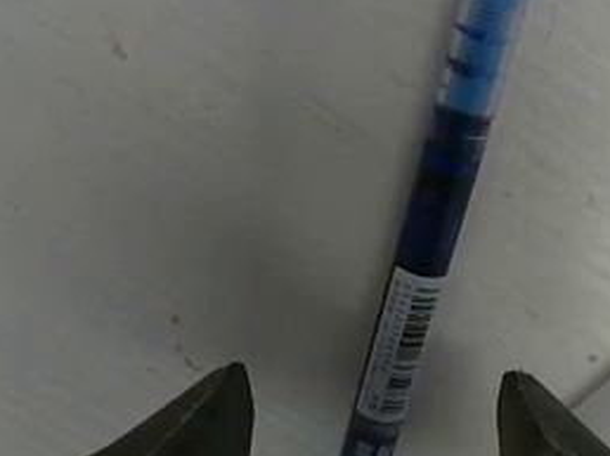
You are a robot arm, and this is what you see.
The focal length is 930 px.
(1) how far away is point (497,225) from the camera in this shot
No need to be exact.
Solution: The image puts point (497,225) at a depth of 15 centimetres.
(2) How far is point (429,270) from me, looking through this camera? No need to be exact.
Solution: The distance between the camera and point (429,270) comes out to 15 centimetres.
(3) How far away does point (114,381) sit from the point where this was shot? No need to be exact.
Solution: The distance between the camera and point (114,381) comes out to 18 centimetres.
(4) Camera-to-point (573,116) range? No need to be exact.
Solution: The range from the camera to point (573,116) is 15 centimetres.
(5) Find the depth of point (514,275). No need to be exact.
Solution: In this image, the depth of point (514,275) is roughly 16 centimetres.
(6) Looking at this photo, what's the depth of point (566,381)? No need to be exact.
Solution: The camera sees point (566,381) at a depth of 16 centimetres.
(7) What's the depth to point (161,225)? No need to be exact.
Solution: The camera depth at point (161,225) is 16 centimetres.
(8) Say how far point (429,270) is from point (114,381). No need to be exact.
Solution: Taking depth into account, point (429,270) and point (114,381) are 7 centimetres apart.
